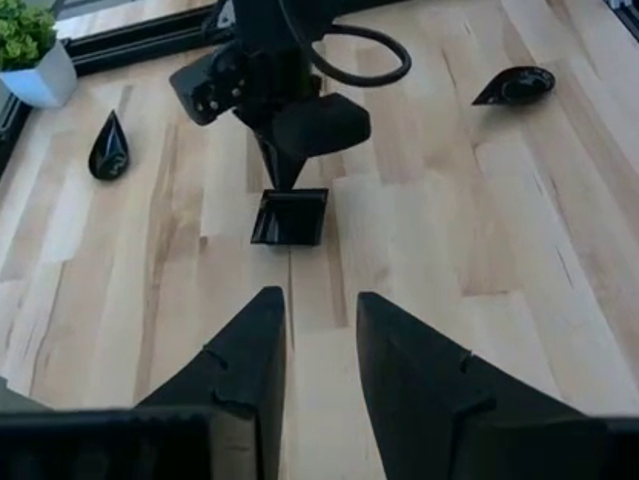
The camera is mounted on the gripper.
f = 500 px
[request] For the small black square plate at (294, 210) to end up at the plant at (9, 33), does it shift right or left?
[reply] left
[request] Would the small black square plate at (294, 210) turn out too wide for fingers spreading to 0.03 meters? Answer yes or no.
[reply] Yes.
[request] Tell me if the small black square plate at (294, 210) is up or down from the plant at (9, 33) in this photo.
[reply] down
